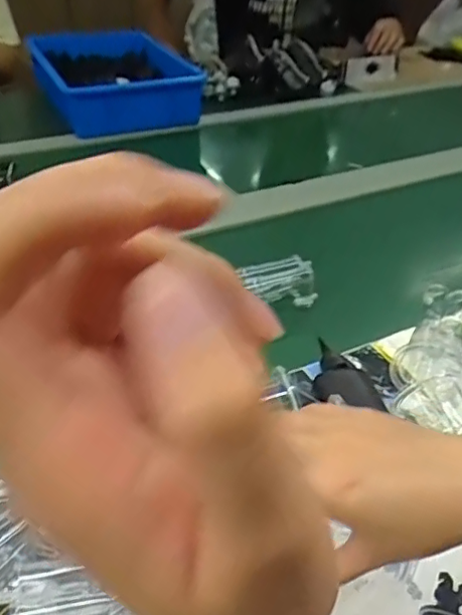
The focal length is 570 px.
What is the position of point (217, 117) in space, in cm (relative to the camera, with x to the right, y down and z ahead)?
(-2.9, -43.6, 134.3)

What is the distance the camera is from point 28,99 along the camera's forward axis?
1658 mm

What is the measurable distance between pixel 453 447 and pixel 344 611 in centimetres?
16.0

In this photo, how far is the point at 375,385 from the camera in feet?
1.873

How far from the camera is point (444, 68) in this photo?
147.7cm

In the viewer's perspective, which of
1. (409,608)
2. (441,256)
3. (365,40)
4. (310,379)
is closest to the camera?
(409,608)

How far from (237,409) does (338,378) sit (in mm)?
490

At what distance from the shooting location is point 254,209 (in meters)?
1.024

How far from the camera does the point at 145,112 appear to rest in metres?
1.132

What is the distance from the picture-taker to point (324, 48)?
1479 millimetres

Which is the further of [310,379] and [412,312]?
[412,312]

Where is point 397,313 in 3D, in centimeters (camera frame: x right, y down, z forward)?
(44.6, 1.6, 153.4)

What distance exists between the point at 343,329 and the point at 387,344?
3.031ft

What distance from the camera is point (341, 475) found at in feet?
0.973

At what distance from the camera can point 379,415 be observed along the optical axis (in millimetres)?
333

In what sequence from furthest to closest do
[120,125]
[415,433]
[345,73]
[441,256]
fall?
1. [345,73]
2. [441,256]
3. [120,125]
4. [415,433]

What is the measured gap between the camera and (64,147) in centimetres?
109.2

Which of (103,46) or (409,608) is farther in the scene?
(103,46)

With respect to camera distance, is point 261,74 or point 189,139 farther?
point 261,74

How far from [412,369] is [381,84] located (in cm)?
122.5

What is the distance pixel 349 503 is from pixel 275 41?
75.28 inches

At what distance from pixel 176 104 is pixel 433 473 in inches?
39.28

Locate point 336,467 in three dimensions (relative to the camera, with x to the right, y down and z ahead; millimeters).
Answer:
(56, 85, 299)
